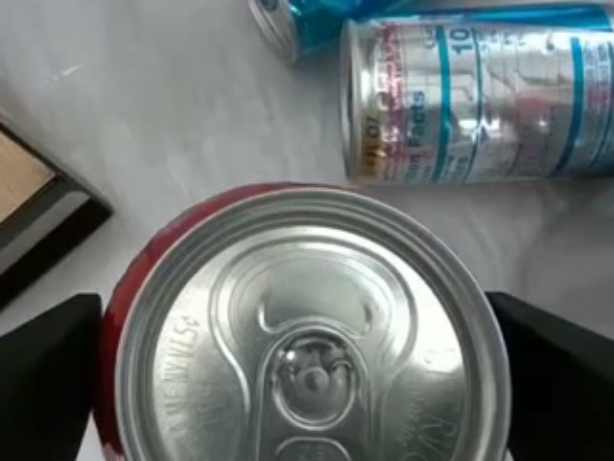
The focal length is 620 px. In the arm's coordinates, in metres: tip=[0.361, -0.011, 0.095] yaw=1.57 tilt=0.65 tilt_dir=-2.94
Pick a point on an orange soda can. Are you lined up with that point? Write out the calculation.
Orange soda can: at (305, 368)
Going straight down, the gripper lands at: (280, 319)
Gap right in the picture ≈ 0.005 m
Gap up in the picture ≈ -0.009 m
Picture right, in the arm's axes = (cos(yaw), sin(yaw)) = (cos(1.57), sin(1.57)) = (0.001, 1.000)
Picture up, in the arm's axes = (-sin(yaw), cos(yaw)) = (-1.000, 0.001)
Move = gap right × picture right + gap up × picture up = 0.005 × (0.001, 1.000) + (-0.009) × (-1.000, 0.001) = (0.009, 0.005) m
Goal = tip + move = (0.361, -0.011) + (0.009, 0.005) = (0.370, -0.006) m
Length of the move = √(0.009² + 0.005²) = 0.010 m
Lined up (within 0.02 m)? 0.010 < 0.02, so yes
